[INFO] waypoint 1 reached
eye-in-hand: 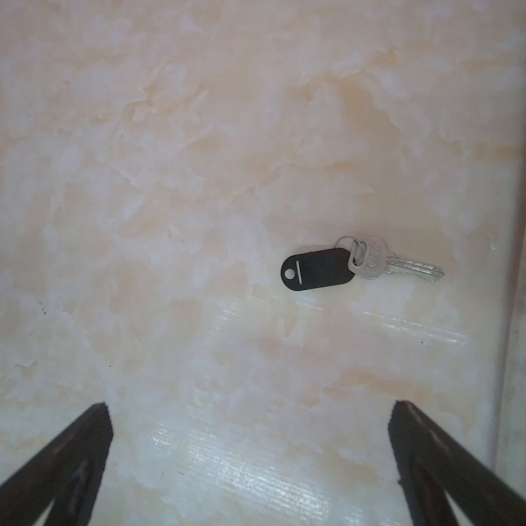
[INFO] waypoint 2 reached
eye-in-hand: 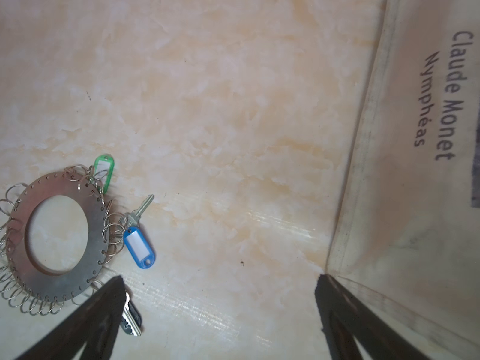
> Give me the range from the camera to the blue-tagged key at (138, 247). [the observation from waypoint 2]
The camera is 23.1 cm from the blue-tagged key at (138, 247).
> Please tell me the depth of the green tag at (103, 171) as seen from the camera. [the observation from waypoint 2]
Its depth is about 25.3 cm.
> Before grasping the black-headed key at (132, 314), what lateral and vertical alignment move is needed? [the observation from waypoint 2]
It needs 9.7 cm left and 14.7 cm down.
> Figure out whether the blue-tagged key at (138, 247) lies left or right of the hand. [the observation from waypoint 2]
Left for the blue-tagged key at (138, 247).
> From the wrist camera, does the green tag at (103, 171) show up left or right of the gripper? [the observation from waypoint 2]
Pretty sure it's left.
